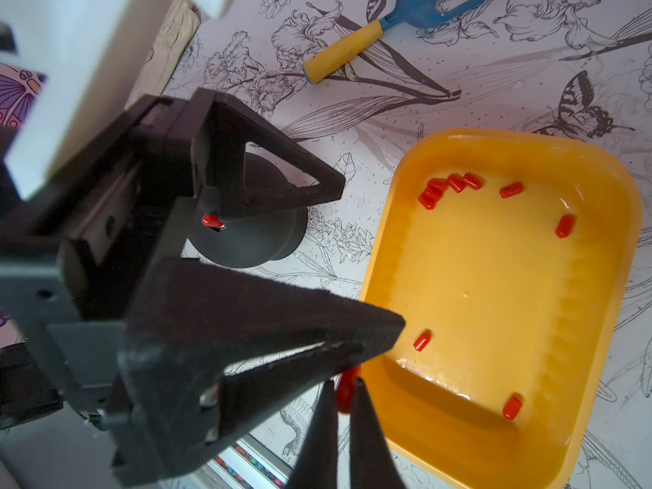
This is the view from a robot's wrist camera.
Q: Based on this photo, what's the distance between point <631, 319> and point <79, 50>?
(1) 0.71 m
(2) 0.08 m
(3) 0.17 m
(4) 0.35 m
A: 4
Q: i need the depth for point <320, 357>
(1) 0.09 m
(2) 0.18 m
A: 1
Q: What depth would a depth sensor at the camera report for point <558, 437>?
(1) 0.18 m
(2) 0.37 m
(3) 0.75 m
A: 1
